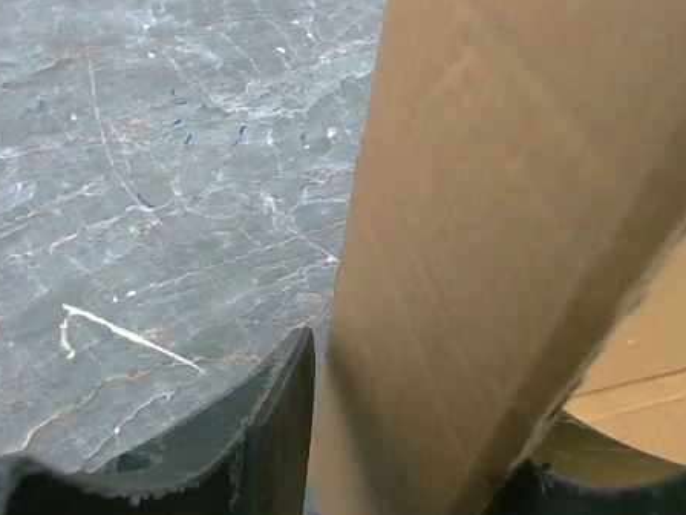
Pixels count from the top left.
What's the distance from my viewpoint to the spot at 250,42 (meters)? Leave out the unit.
0.351
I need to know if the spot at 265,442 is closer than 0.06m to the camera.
nope
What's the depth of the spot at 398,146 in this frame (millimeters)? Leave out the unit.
100
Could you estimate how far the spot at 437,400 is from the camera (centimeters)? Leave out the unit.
9.7
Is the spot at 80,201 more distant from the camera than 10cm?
yep
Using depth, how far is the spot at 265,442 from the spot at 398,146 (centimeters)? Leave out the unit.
5.2
